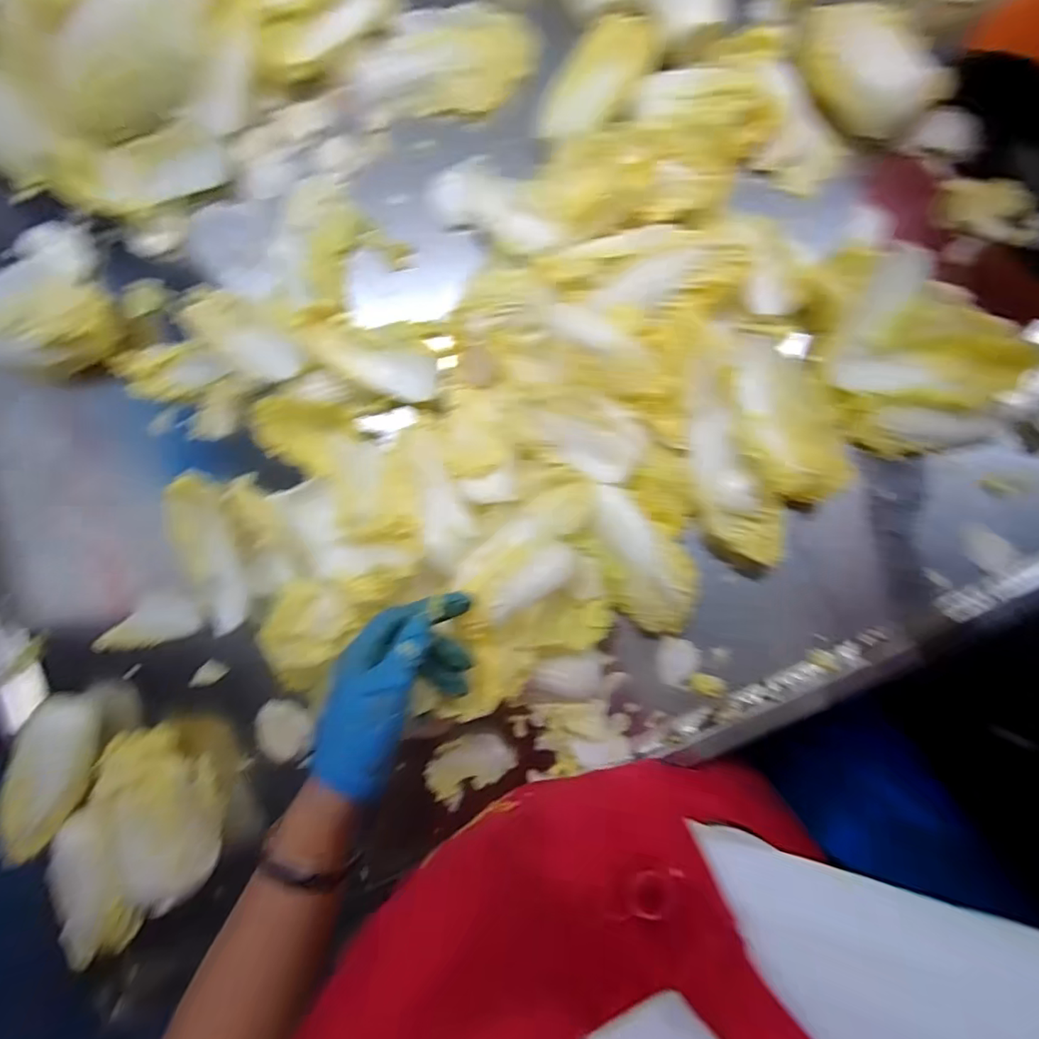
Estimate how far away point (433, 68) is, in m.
0.47
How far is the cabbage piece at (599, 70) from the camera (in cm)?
44.7
